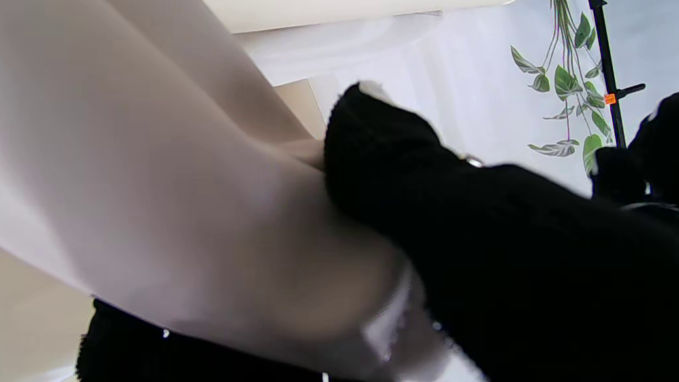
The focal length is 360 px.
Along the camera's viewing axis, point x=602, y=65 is 88.6 centimetres out.
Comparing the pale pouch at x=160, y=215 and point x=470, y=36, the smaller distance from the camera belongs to the pale pouch at x=160, y=215.
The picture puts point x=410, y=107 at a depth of 62.9 centimetres.
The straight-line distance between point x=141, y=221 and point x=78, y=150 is 1.8 centimetres.
